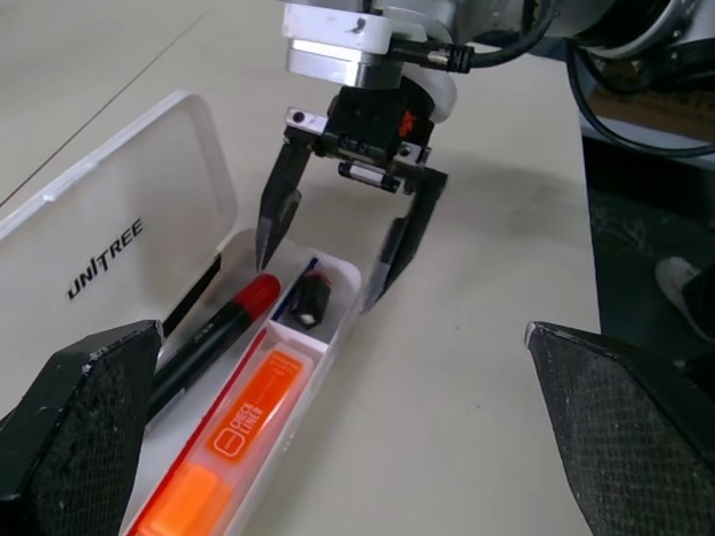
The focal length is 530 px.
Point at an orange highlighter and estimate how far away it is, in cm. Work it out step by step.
Pixel: (222, 466)
Opposite edges: (201, 433), (257, 470)
Apparent size = sqrt((257 - 201)**2 + (470 - 433)**2) = 67 px
True size ~ 3.0 cm
Depth = focal length * true size / apparent size = 530 * 3.0 / 67 = 23.7 cm
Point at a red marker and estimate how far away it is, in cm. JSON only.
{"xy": [217, 328], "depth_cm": 27.9}
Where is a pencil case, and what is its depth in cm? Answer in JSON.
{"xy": [69, 325], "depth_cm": 22.8}
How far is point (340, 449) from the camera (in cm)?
26.0
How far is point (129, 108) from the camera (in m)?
0.43
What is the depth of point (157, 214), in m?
0.27
